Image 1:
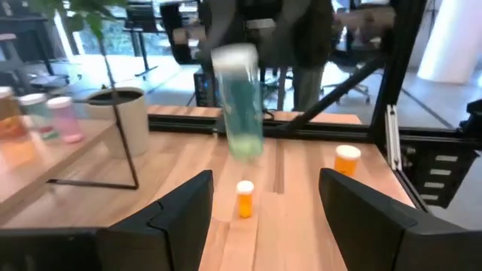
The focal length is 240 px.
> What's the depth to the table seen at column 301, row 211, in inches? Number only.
16.8
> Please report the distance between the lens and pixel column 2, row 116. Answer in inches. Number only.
13.6
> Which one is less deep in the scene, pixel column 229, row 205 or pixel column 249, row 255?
pixel column 249, row 255
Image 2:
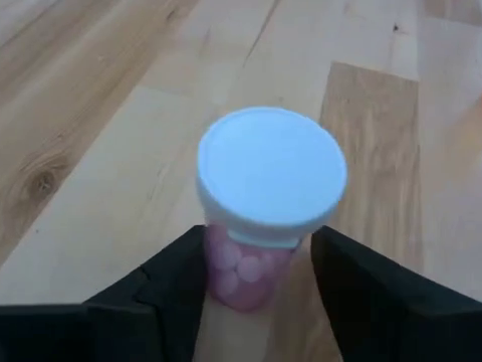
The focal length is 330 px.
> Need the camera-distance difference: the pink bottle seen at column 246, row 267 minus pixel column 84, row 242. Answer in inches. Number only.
-1.2
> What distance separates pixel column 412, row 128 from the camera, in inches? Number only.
6.1
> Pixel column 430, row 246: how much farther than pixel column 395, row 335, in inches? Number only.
2.3
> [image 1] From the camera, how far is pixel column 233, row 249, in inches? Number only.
14.1
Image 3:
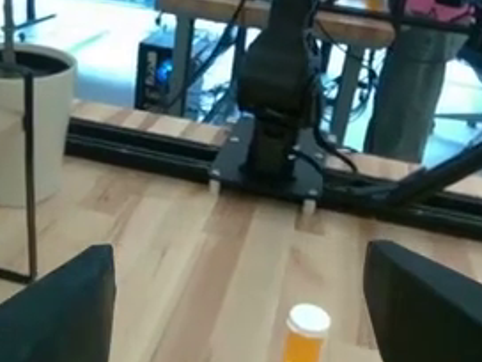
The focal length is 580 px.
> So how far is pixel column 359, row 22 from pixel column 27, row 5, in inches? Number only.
119.7
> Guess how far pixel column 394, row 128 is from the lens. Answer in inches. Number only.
91.2
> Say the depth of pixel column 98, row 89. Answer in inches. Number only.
122.6
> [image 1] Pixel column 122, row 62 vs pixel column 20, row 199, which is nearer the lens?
pixel column 20, row 199
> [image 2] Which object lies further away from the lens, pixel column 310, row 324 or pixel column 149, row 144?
pixel column 149, row 144
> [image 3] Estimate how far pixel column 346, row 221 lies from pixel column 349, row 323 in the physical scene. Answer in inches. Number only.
7.0
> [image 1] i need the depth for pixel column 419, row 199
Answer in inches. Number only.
17.4
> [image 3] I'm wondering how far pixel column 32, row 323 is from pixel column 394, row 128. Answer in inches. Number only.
92.1
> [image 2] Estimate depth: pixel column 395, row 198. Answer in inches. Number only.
5.2
